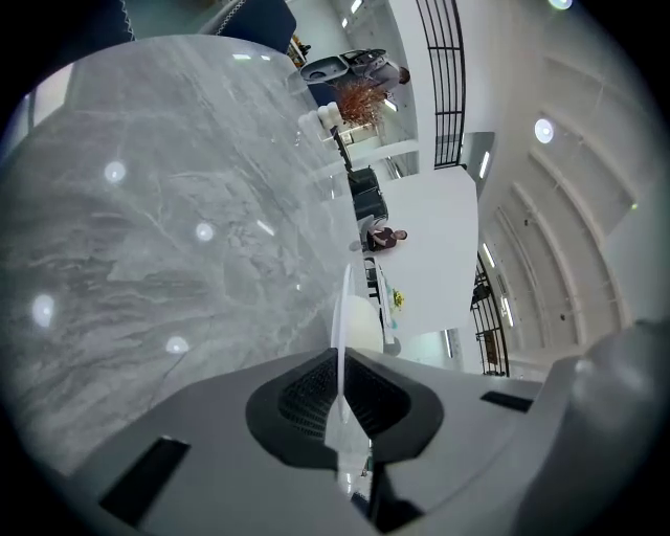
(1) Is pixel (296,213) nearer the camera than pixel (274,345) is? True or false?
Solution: False.
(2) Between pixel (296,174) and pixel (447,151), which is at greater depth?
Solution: Pixel (447,151).
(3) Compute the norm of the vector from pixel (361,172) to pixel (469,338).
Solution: About 5.063 m.
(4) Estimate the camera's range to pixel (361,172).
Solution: About 3.287 m.
